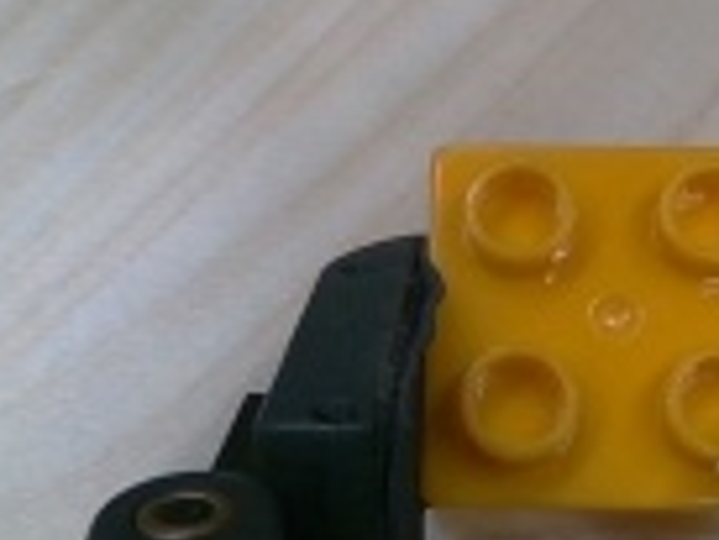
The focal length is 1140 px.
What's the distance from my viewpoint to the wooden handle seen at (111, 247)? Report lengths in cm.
Not in the image
what is distance of pixel (406, 165) to the camera
Report lengths in cm.
13.8
Does the photo show an orange brick? Return a boolean.
True
How far from the camera would you say pixel (249, 112) is? Report lengths in cm.
14.3
